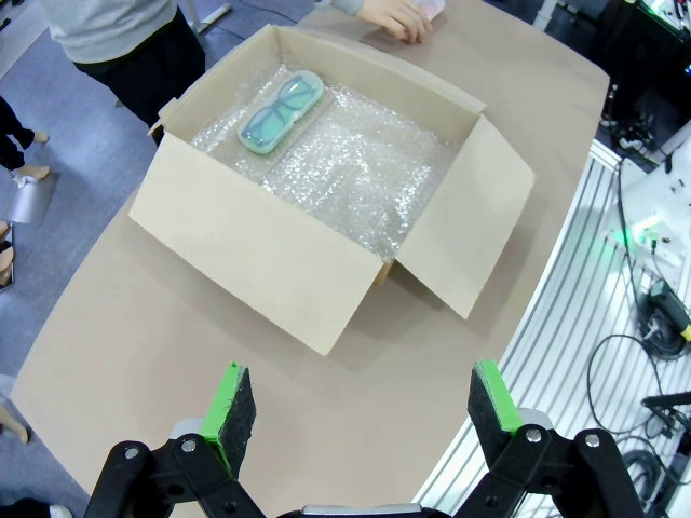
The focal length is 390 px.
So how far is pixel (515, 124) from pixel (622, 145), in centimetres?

approx 160.5 cm

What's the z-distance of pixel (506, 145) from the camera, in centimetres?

Looks like 48.9 cm.

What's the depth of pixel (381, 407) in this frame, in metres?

0.473 m, roughly.

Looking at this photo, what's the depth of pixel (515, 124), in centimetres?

About 60.0 cm from the camera.

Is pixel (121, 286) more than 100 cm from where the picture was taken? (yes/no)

no

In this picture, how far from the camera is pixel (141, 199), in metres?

Pixel (141, 199) sits about 0.487 m away.

